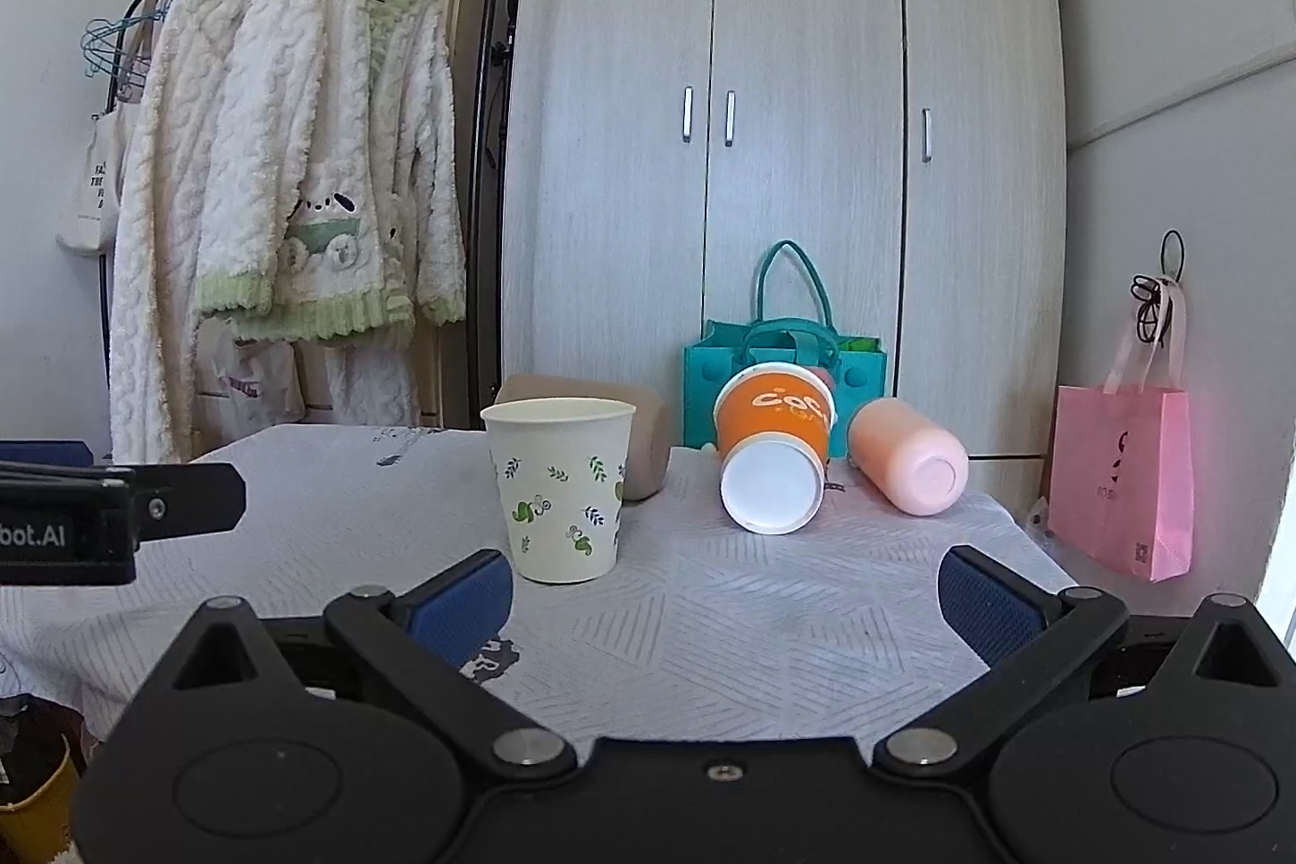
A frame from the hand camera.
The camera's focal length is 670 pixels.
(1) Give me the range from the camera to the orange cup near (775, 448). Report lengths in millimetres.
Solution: Its depth is about 368 millimetres.
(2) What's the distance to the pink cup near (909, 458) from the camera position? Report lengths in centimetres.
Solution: About 40.1 centimetres.
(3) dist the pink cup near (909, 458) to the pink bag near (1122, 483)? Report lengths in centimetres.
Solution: I'd say 63.9 centimetres.
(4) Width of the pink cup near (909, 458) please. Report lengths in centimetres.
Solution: About 5.7 centimetres, judging by the image.
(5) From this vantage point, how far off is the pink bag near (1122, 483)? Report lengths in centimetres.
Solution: Roughly 83.4 centimetres.
